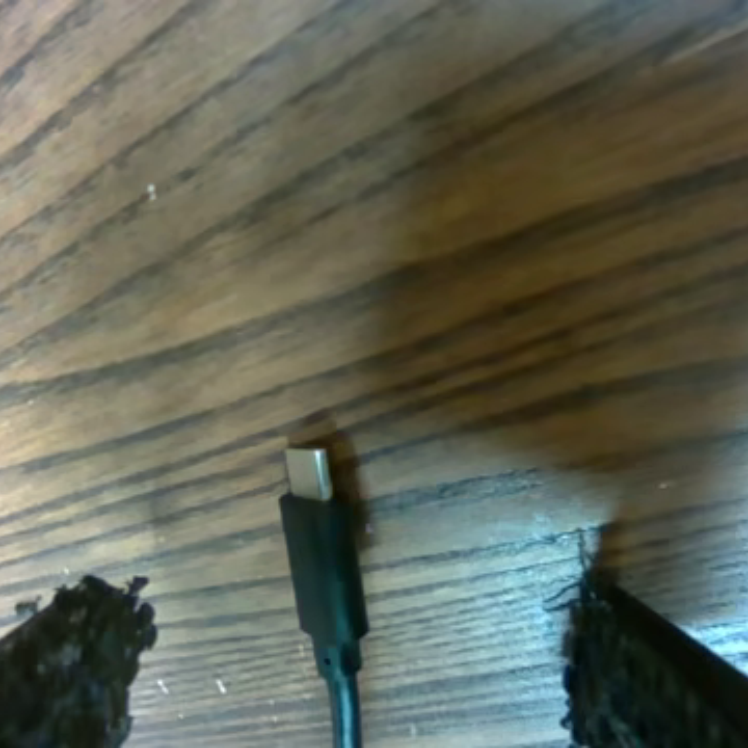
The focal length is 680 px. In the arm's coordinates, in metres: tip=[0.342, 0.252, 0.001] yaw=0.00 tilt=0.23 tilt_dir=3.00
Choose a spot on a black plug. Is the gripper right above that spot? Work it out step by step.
Black plug: at (316, 516)
Going straight down, the gripper lands at: (364, 611)
Gap right in the picture ≈ -0.008 m
Gap up in the picture ≈ 0.013 m
Picture right, in the arm's axes = (cos(yaw), sin(yaw)) = (cos(0.00), sin(0.00)) = (1.000, 0.000)
Picture up, in the arm's axes = (-sin(yaw), cos(yaw)) = (0.000, 1.000)
Move = gap right × picture right + gap up × picture up = -0.008 × (1.000, 0.000) + 0.013 × (0.000, 1.000) = (-0.008, 0.013) m
Goal = tip + move = (0.342, 0.252) + (-0.008, 0.013) = (0.334, 0.265) m
Length of the move = √((-0.008)² + 0.013²) = 0.015 m
Lined up (within 0.02 m)? 0.015 < 0.02, so yes
